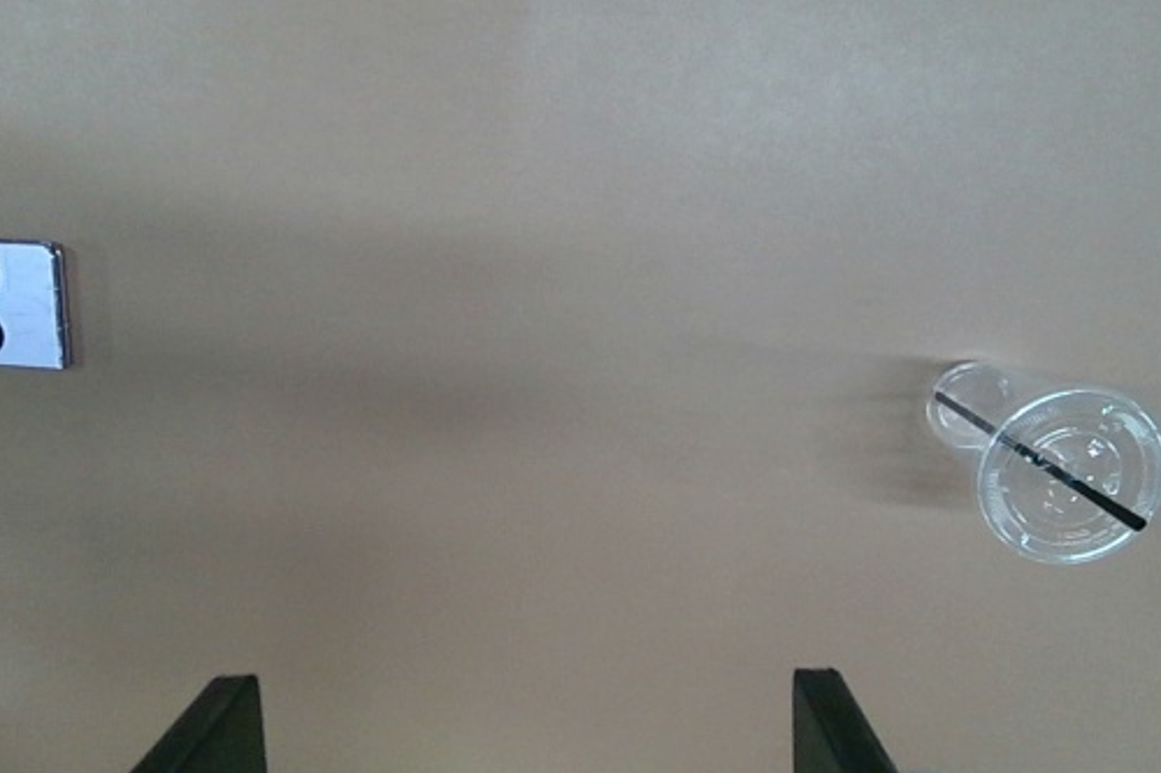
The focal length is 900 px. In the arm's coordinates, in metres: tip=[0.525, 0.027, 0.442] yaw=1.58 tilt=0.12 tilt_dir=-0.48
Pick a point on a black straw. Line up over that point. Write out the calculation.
Black straw: pixel (1071, 481)
Going straight down, the gripper lands at: (602, 302)
Gap right in the image ≈ 0.258 m
Gap up in the image ≈ -0.079 m
Image right, in the arm's axes = (cos(yaw), sin(yaw)) = (cos(1.58), sin(1.58)) = (-0.009, 1.000)
Image up, in the arm's axes = (-sin(yaw), cos(yaw)) = (-1.000, -0.009)
Move = gap right * image right + gap up * image up = 0.258 * (-0.009, 1.000) + (-0.079) * (-1.000, -0.009) = (0.077, 0.259) m
New position = tip + move = (0.525, 0.027) + (0.077, 0.259) = (0.602, 0.286) m
Distance to move = sqrt(0.077^2 + 0.259^2) = 0.270 m
Lined up before the move (within 0.02 m)? 0.270 >= 0.02, so no
